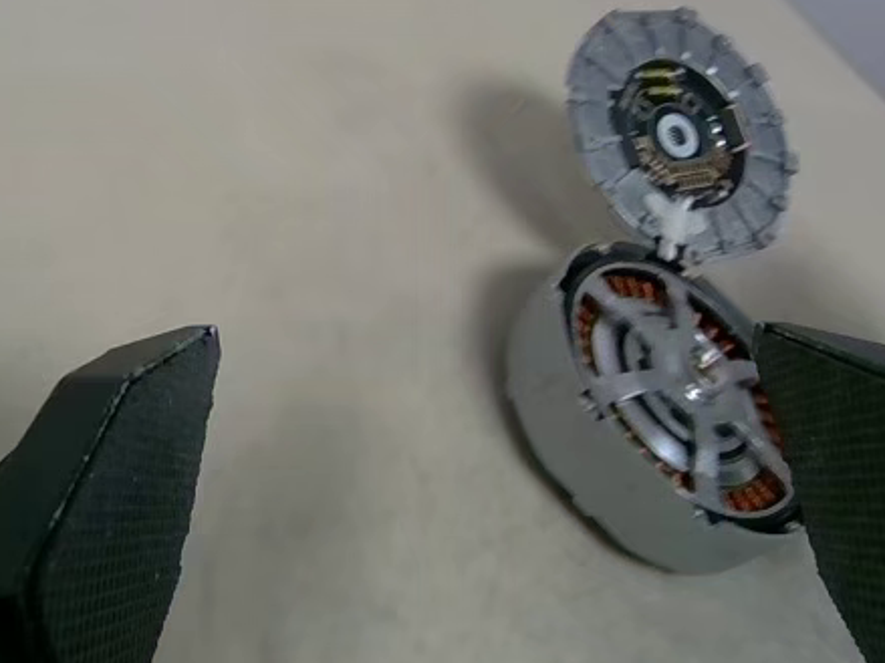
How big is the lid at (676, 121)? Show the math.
True span ≈ 8.3 cm
Endpoints: (639, 13), (723, 257)
Apparent span = √((723 − 639)² + (257 − 13)²) = 258 px
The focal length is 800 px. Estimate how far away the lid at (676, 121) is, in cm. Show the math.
Distance from the camera = focal length × true span ÷ apparent span = 800 × 8.3 ÷ 258 = 25.7 cm
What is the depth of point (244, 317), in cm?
17.0
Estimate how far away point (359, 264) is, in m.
0.20
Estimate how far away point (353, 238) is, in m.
0.20
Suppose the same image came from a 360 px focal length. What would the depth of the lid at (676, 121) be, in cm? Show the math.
Distance from the camera = focal length × true span ÷ apparent span = 360 × 8.3 ÷ 258 = 11.6 cm
